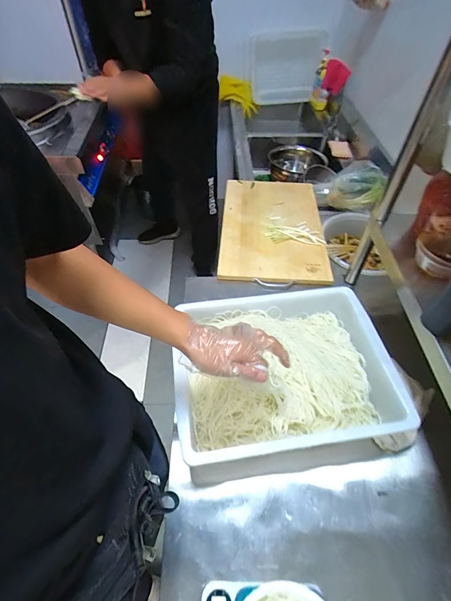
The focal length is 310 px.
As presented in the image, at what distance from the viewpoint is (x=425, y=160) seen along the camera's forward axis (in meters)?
0.935

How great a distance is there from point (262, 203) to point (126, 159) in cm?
159.2

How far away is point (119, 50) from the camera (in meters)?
1.108

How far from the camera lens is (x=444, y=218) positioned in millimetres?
664

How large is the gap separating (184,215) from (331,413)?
1720 mm

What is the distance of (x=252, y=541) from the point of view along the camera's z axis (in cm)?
56.1

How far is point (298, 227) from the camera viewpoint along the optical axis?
3.534 feet

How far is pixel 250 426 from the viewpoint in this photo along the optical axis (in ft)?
1.949

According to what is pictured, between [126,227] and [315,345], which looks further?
[126,227]

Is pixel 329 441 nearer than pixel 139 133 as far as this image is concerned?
Yes

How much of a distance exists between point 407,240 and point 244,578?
29.22 inches

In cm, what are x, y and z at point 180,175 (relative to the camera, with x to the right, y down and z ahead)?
(-25.7, -71.6, 177.7)

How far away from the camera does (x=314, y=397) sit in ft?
2.074

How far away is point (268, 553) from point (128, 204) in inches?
87.93

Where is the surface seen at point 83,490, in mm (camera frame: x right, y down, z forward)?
(-162, 218, 356)

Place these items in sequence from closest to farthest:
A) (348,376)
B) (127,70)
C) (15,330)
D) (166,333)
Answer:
(15,330), (166,333), (348,376), (127,70)

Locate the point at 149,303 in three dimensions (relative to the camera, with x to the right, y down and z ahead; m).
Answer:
(-0.110, 0.005, 0.453)

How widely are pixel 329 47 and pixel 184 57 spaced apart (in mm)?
1088

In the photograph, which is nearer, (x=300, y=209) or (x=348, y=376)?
(x=348, y=376)

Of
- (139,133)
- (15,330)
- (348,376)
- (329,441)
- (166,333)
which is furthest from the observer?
(139,133)

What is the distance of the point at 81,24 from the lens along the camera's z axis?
5.600ft

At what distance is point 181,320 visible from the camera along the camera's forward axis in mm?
466

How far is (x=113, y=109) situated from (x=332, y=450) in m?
2.039
